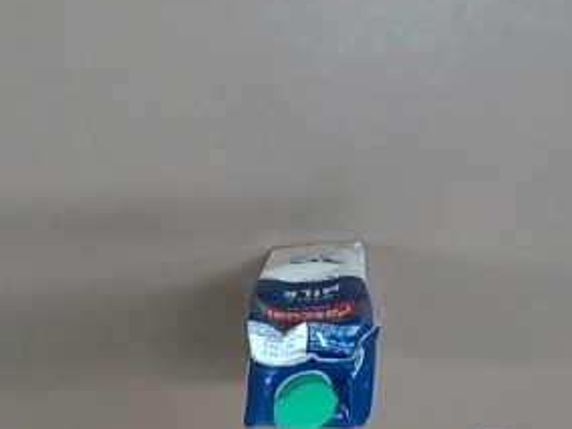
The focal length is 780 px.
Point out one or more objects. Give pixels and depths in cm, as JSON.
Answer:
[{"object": "milk", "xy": [311, 365], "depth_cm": 42.3}]

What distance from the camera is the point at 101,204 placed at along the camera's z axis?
0.615 metres

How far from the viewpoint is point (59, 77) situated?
598 millimetres

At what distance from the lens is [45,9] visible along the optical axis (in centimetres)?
58.9

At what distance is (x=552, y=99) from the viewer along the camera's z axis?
0.591 metres

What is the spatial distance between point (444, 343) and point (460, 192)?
0.122 meters

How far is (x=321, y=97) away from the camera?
59.5 centimetres

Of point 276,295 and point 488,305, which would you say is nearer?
point 276,295

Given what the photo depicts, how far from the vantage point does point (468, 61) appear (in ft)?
1.927

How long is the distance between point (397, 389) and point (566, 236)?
7.12 inches

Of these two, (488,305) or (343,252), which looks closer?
(343,252)

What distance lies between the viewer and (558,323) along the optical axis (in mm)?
621

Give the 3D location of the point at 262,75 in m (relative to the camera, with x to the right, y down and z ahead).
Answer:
(-0.018, -0.107, 0.594)

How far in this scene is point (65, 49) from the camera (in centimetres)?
59.4

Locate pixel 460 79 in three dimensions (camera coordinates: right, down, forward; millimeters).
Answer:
(133, -104, 590)

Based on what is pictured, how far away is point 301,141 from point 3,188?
0.237 metres

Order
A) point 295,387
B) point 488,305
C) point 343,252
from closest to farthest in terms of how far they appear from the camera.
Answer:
1. point 295,387
2. point 343,252
3. point 488,305

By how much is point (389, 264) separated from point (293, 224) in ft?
0.271
